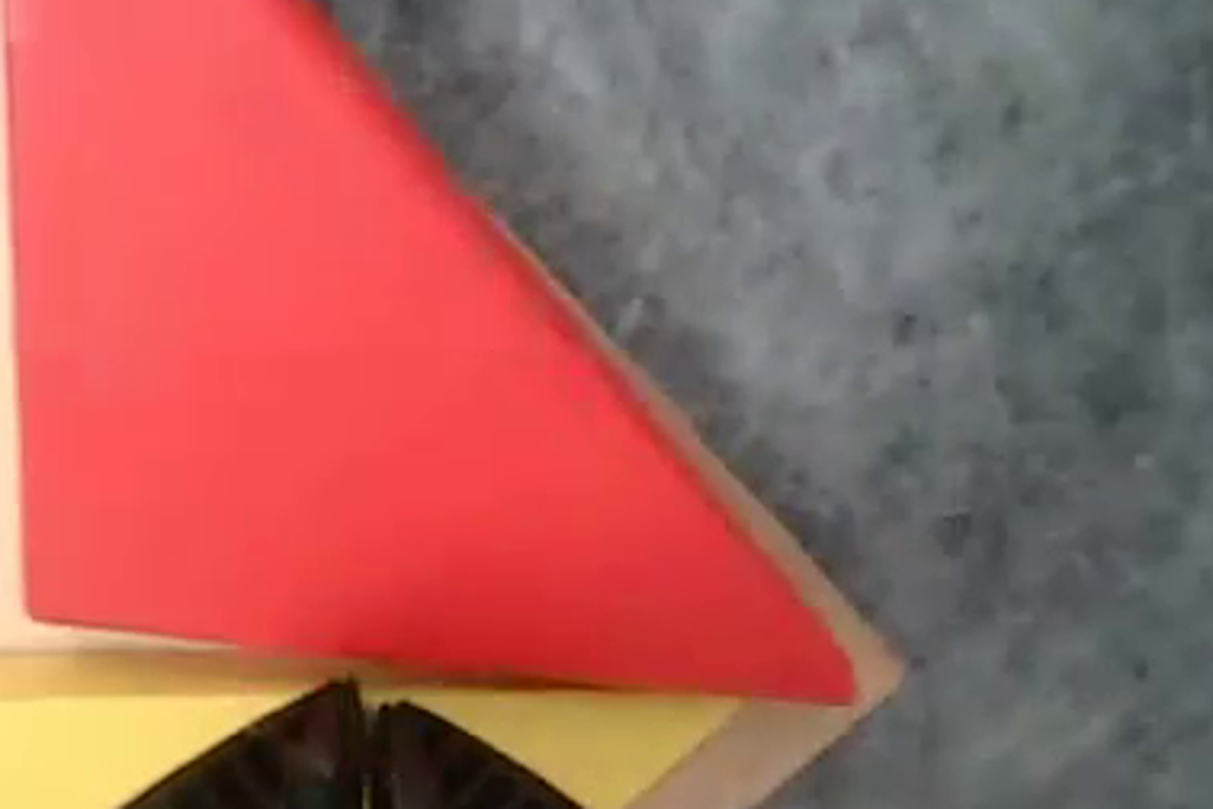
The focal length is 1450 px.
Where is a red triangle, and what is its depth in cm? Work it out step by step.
Pixel: (287, 377)
Opposite edges: (23, 552), (454, 186)
Span in pixels = √((454 − 23)² + (552 − 186)²) = 565 px
Real span ≈ 4.4 cm
Depth = focal length × real span / span in pixels = 1450 × 4.4 / 565 = 11.3 cm
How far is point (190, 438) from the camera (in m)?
0.113
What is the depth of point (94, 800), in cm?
12.4
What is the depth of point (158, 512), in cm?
11.5
